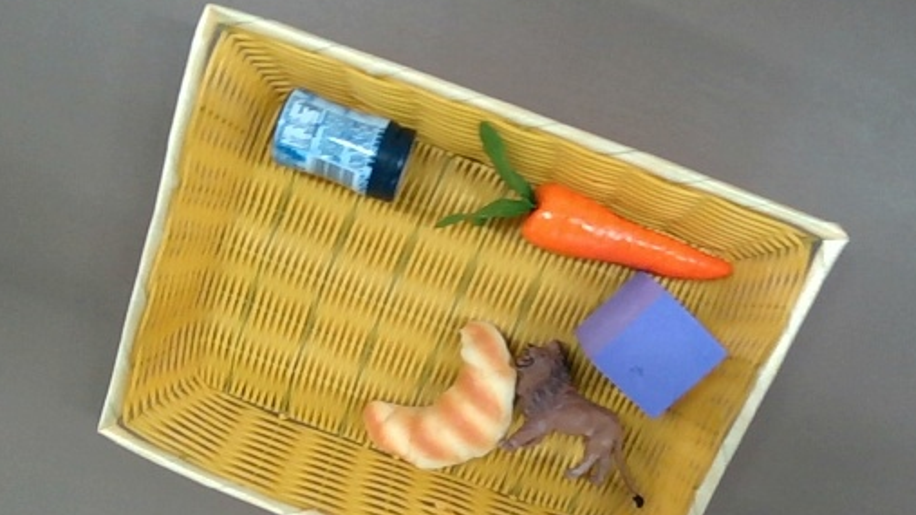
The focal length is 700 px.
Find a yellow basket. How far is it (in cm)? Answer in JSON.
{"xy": [297, 300], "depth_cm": 48.6}
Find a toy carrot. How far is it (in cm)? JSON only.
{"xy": [570, 224], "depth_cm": 43.1}
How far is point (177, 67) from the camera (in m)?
0.455
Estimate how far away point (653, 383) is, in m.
0.427
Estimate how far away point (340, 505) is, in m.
0.470
